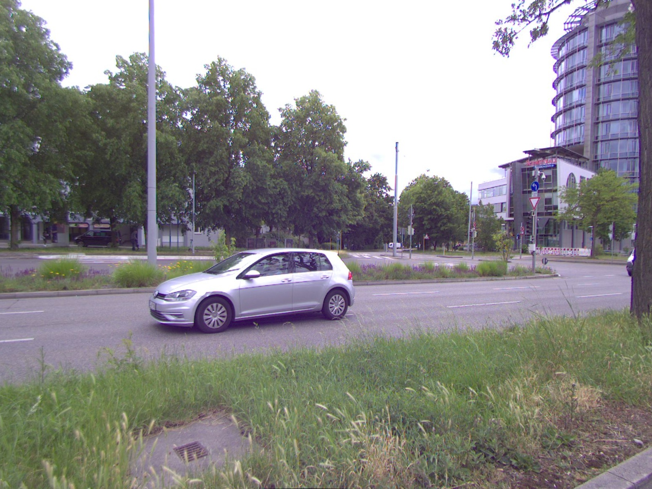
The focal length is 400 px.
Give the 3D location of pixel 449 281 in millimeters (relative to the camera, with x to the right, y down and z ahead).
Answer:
(5309, 1540, 17557)

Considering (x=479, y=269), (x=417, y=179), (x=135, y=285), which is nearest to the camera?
(x=135, y=285)

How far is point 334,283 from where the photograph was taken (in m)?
8.36

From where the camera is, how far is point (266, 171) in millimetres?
31072

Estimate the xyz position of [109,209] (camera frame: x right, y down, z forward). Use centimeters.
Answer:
(-1769, -277, 3206)

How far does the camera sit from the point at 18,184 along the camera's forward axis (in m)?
24.4

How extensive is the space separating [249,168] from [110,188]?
10896 mm

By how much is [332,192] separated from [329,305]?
2582 cm

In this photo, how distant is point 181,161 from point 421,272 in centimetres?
2027

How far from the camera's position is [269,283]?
748 centimetres

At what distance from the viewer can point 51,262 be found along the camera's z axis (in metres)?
12.2

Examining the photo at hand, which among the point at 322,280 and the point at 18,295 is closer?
the point at 322,280

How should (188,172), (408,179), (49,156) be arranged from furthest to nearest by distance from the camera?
(408,179), (188,172), (49,156)

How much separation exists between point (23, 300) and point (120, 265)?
3.25 metres

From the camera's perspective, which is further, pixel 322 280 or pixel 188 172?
pixel 188 172

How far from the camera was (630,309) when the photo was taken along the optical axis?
265 inches

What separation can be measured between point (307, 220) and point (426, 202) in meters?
32.7

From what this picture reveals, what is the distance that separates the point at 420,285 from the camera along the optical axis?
15.5m

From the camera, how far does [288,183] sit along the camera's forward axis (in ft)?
112

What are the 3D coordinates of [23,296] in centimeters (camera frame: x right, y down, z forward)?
(-822, 135, 1055)

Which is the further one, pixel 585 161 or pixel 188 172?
pixel 585 161

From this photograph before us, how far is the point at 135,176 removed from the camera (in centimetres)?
2931

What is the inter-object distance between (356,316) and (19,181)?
2607 centimetres
